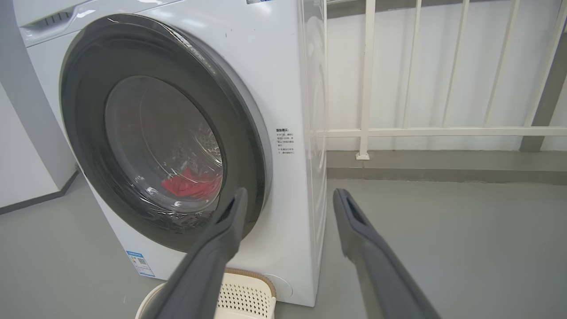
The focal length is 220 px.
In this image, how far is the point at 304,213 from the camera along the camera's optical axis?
17.45 inches

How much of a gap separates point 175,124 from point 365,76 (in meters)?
1.028

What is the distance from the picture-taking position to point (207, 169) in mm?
541

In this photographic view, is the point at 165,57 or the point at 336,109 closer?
the point at 165,57

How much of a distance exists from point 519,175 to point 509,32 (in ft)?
2.172

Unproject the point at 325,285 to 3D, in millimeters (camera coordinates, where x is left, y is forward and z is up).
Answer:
(-132, 658, -330)

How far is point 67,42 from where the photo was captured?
0.402 metres

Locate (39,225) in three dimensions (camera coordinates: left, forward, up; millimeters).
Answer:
(1357, 1154, -267)

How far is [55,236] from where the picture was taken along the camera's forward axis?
3.423 ft

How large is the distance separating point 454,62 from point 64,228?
2.144 metres

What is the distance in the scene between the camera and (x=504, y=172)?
3.334 feet

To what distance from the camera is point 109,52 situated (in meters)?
0.355

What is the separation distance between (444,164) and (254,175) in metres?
1.191

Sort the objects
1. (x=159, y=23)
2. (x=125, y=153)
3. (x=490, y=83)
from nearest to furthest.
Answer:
(x=159, y=23), (x=125, y=153), (x=490, y=83)

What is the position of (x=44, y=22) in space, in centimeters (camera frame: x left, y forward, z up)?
(47.5, 39.9, 31.0)

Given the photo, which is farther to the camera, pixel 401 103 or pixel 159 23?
pixel 401 103

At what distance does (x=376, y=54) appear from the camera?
1.173m

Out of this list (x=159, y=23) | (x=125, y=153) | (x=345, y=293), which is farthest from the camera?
(x=345, y=293)

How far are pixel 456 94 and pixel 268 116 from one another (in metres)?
1.243

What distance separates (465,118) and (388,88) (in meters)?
0.439

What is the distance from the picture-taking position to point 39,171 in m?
1.388

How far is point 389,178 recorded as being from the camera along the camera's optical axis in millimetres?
1192

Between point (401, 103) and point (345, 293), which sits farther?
point (401, 103)
